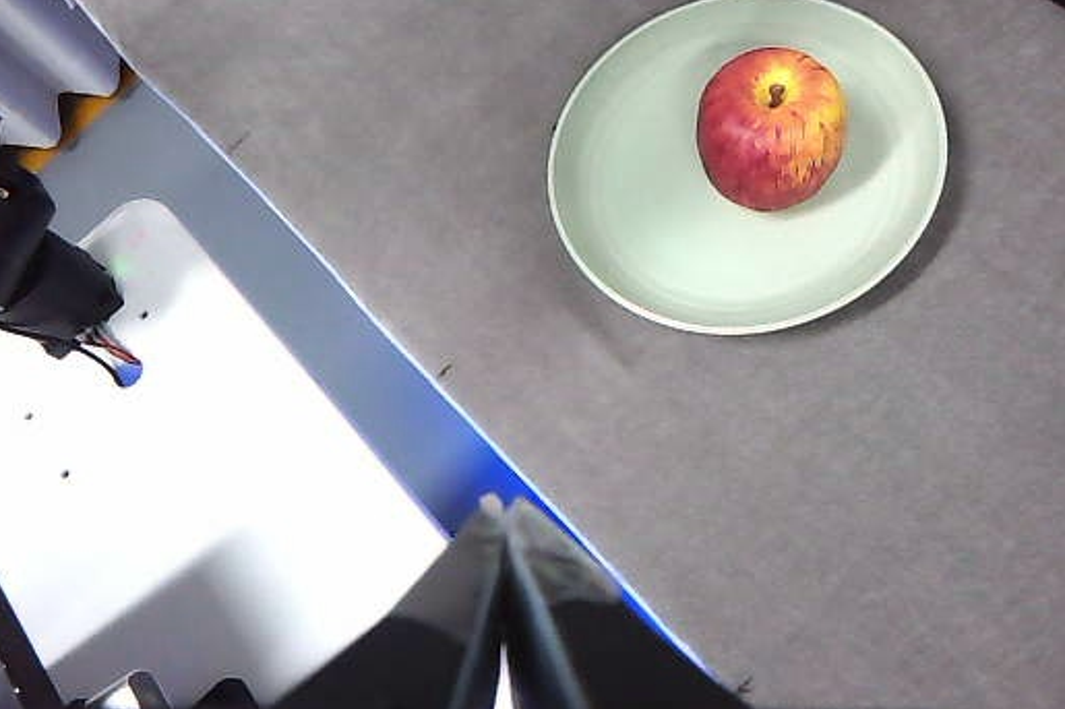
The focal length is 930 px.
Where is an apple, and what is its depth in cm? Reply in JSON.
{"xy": [774, 129], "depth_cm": 43.3}
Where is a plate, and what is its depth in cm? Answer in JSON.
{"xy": [656, 230], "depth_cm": 50.5}
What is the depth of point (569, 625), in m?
0.094
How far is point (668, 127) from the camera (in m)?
0.525
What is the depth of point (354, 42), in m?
0.606
